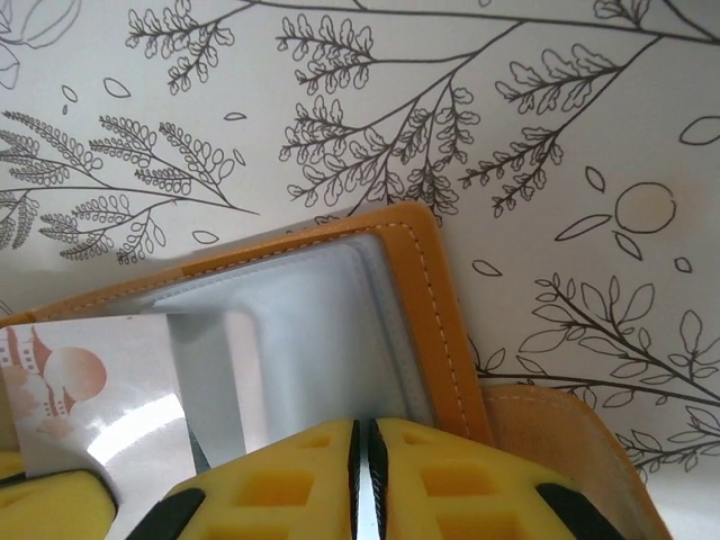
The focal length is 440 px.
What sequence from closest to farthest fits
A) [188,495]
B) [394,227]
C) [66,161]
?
1. [188,495]
2. [394,227]
3. [66,161]

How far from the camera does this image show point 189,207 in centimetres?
9.7

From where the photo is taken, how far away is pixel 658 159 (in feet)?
0.23

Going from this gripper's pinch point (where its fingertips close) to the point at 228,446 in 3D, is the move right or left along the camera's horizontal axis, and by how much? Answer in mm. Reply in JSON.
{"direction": "left", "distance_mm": 33}

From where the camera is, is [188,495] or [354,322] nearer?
[188,495]

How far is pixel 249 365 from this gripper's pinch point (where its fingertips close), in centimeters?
3.0

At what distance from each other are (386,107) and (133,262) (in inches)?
2.81

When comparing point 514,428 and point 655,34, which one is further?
point 514,428

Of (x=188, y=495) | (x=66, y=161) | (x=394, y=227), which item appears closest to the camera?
(x=188, y=495)

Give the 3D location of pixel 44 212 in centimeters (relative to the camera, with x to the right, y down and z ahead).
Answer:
(-8.1, -1.5, 11.0)

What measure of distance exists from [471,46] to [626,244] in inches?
1.69

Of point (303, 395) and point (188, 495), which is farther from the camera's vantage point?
point (303, 395)

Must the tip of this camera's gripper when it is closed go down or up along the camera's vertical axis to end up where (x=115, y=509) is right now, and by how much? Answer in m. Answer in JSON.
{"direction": "down", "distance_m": 0.024}

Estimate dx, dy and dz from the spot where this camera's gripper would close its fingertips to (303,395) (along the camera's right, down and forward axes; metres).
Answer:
(-0.014, -0.009, 0.000)

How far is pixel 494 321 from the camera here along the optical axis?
0.09 metres

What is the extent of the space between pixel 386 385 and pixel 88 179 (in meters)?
0.08

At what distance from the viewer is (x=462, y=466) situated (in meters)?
0.07

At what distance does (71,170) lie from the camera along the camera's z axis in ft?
0.34

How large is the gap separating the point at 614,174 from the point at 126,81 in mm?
98

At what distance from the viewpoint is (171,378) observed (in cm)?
9.9

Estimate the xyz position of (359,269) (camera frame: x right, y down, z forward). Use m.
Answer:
(-0.001, 0.000, 0.083)

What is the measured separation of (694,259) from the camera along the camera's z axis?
7.3 centimetres

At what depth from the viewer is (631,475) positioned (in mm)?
85

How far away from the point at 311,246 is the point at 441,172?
0.03 metres

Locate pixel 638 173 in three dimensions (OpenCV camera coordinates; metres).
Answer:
(0.045, -0.016, 0.072)

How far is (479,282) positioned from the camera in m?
0.08

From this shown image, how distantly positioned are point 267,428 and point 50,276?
72 millimetres
